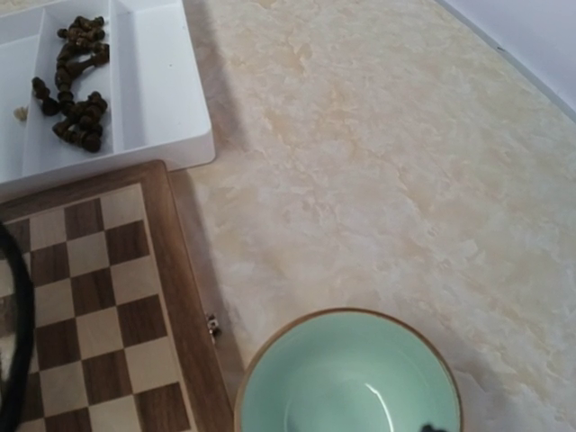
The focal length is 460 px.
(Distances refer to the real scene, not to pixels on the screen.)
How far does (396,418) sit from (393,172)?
207 mm

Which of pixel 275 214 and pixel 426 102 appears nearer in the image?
pixel 275 214

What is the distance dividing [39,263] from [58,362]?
7.8 cm

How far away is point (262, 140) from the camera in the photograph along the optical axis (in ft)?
1.320

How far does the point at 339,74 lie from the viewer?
1.473 ft

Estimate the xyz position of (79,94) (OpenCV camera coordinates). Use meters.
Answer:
(-0.207, -0.124, 0.435)

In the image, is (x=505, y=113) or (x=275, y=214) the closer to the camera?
(x=275, y=214)

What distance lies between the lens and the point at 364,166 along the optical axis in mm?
387

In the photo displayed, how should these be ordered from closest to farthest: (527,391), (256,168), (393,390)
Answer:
(393,390) → (527,391) → (256,168)

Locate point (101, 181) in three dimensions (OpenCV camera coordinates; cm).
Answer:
(-14.4, -2.8, 34.8)

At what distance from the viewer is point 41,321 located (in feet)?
0.942

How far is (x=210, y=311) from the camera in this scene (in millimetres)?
319

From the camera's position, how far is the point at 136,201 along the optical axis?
13.34 inches

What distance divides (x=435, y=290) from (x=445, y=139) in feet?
0.497

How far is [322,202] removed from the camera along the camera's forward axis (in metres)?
0.368

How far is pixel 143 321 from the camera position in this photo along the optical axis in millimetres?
289

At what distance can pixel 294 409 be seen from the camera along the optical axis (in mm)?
259

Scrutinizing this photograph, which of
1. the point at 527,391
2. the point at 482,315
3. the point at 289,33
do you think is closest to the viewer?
the point at 527,391

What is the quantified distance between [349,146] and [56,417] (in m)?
0.309

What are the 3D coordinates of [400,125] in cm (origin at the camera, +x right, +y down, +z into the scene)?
(10.7, -8.4, 41.3)

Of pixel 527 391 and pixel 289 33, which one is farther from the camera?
pixel 289 33

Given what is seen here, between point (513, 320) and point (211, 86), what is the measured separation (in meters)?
0.340

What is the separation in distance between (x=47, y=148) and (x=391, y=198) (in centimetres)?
31.3
